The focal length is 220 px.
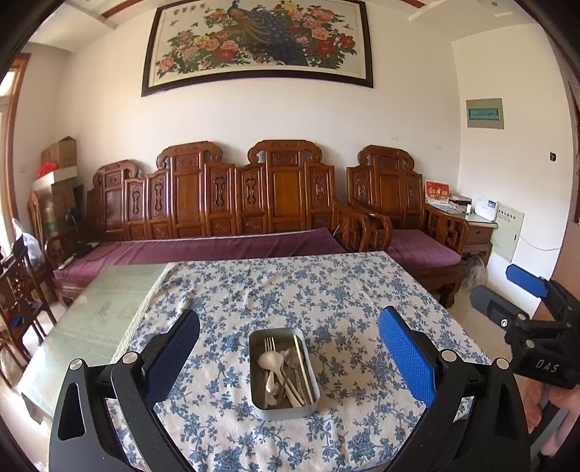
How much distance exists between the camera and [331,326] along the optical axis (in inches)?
22.30

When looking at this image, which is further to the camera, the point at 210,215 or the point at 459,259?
the point at 210,215

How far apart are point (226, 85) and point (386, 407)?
1863 mm

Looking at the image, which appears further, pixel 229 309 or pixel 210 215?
pixel 210 215

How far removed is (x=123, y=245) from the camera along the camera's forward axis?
1.335 metres

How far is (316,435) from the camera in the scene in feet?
0.953

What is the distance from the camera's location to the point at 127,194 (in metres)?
1.377

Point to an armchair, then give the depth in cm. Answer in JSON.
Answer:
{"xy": [417, 254], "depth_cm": 115.4}

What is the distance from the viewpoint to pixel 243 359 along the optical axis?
461 mm

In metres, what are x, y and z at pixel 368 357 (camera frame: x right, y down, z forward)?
(0.188, 0.262, 0.459)

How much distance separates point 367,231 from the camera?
1.033 meters

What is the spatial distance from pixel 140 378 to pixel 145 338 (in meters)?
0.570

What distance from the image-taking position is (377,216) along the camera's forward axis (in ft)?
3.672

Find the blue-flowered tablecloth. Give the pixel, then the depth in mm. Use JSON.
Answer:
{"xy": [326, 291], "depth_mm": 719}

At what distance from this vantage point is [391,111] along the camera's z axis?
4.663ft

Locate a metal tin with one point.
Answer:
[261, 407]

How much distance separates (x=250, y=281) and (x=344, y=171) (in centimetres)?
120.2

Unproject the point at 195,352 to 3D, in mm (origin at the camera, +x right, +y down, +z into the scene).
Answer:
(-229, 256, 467)

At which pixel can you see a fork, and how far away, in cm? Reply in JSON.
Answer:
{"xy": [270, 345], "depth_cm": 47.7}

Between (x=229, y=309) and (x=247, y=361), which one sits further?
(x=229, y=309)

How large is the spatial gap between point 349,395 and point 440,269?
111.0cm
